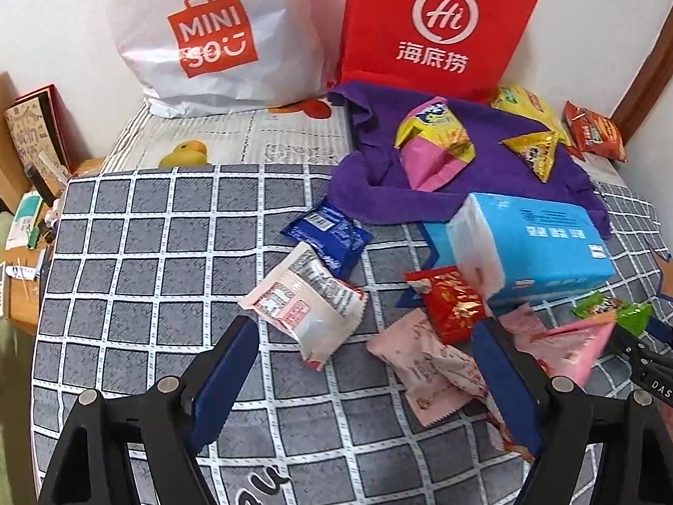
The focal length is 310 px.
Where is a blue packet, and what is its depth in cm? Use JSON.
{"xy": [324, 228], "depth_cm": 24.8}
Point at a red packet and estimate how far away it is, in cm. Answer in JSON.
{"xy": [453, 306], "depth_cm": 21.5}
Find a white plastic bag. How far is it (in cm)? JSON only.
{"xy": [207, 3], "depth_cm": 21.9}
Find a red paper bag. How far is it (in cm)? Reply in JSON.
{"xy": [440, 5], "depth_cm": 29.7}
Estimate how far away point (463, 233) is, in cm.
26.2
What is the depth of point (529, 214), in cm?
24.3
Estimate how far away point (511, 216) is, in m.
0.24
